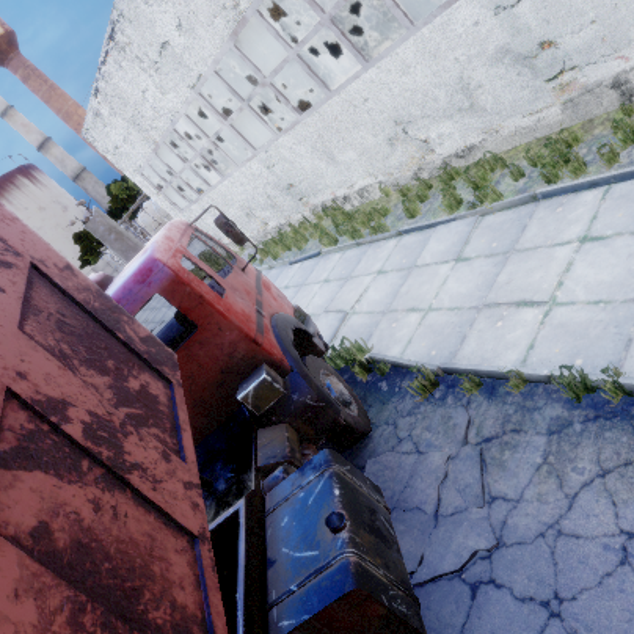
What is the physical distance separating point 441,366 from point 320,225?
7.76 metres

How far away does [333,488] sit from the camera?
4294 millimetres

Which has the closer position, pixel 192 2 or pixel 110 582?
pixel 110 582

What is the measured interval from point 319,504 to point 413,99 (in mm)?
8004

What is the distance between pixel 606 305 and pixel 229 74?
73.3 feet

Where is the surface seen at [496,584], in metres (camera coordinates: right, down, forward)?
(1.44, 2.19, 4.54)

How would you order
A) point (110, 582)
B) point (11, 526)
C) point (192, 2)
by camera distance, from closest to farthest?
point (11, 526), point (110, 582), point (192, 2)

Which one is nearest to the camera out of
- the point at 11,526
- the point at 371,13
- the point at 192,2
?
the point at 11,526

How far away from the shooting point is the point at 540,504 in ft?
15.5

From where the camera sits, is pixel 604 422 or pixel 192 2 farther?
pixel 192 2

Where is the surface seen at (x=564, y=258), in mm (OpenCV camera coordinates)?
(2979, -753, 6538)

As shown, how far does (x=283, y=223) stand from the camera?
1666 cm

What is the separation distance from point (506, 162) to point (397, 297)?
3009 millimetres

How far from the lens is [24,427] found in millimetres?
2222

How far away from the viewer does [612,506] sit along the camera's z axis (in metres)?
4.33

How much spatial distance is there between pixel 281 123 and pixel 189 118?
886 centimetres

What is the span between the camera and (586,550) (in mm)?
4258

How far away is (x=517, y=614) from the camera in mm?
4292

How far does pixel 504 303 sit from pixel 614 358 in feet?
5.65

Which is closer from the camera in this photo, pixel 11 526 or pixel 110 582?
pixel 11 526

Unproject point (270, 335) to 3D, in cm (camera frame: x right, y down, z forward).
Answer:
(-58, 20, 598)

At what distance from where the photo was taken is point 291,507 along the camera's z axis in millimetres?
4500

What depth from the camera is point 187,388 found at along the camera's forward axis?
5730 millimetres
